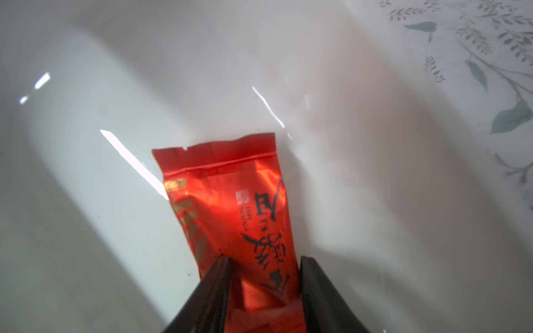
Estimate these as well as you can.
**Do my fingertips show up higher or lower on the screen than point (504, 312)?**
Higher.

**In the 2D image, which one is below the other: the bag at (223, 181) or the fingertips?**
The fingertips.

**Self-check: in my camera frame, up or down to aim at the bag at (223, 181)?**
Up.

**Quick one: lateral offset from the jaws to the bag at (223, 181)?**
Left by 21 millimetres.

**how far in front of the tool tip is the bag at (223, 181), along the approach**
Around 15 millimetres.

